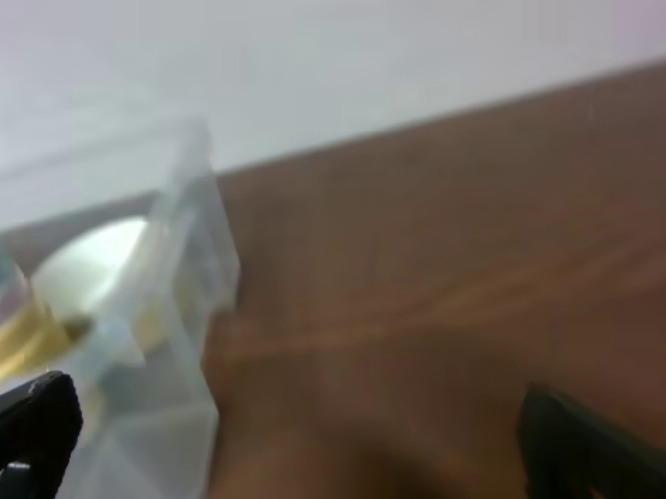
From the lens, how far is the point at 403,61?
533 millimetres

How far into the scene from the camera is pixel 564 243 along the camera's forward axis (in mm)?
350

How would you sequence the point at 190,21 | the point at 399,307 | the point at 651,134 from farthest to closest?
the point at 190,21
the point at 651,134
the point at 399,307

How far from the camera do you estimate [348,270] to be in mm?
381

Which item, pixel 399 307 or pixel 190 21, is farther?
pixel 190 21

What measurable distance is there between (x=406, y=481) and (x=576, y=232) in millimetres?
230

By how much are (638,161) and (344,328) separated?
297 millimetres

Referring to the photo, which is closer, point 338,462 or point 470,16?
point 338,462

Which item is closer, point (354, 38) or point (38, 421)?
point (38, 421)

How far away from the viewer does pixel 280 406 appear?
0.285 metres

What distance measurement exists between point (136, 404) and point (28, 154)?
0.437 m

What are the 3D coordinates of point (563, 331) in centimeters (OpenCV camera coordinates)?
(13.7, 4.9, 28.8)

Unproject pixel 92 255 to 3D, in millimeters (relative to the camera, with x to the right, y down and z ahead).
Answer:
(-195, 5, 355)

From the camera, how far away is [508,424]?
0.811 ft

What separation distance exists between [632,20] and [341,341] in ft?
1.628

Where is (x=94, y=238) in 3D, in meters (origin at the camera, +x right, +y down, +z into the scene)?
(-0.201, -0.010, 0.368)

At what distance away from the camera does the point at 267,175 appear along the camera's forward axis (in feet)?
1.853

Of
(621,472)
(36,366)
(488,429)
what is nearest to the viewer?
(621,472)

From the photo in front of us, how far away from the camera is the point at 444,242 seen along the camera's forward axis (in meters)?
0.383

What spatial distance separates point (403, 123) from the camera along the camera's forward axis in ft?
1.890

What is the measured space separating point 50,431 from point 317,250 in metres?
0.334

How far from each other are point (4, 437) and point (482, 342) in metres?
0.268

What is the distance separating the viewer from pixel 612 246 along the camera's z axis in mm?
337
